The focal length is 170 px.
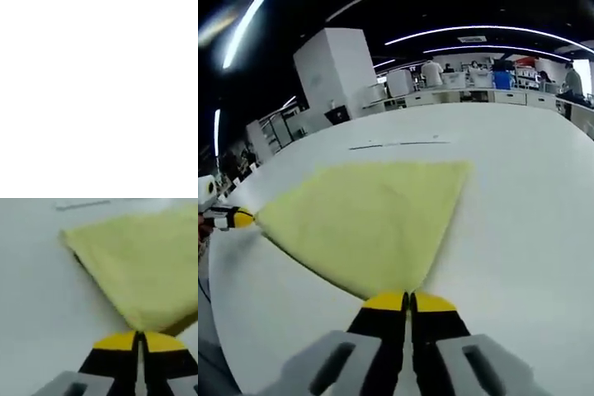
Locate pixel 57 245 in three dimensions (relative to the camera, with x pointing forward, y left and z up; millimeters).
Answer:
(252, 65, 74)

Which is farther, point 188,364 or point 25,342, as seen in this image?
point 25,342

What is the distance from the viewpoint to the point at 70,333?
161 mm

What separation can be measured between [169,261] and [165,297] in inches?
2.59

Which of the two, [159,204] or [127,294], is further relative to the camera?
[159,204]

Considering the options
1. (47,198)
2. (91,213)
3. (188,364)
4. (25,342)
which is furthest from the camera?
(47,198)

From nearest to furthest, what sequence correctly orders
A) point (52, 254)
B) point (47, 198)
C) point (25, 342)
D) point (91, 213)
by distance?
point (25, 342), point (52, 254), point (91, 213), point (47, 198)

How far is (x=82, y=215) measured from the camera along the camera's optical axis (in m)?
0.317

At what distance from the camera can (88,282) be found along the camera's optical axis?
200mm

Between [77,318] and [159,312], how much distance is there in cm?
8.0

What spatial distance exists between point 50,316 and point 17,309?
42 mm

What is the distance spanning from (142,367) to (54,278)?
140mm

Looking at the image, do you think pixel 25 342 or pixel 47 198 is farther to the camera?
pixel 47 198

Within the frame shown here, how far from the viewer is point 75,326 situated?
0.543 feet

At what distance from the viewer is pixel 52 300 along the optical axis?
7.32 inches

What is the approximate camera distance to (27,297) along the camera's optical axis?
190 mm

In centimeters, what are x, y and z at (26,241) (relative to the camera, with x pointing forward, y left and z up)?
(26.5, 12.6, 8.6)

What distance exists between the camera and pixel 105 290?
0.185 meters

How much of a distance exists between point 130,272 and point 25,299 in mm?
127

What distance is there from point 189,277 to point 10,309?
214mm

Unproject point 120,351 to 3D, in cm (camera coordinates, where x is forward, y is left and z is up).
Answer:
(9.5, -1.1, -3.1)

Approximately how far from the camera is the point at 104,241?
9.78 inches

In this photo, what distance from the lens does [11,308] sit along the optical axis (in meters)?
0.180
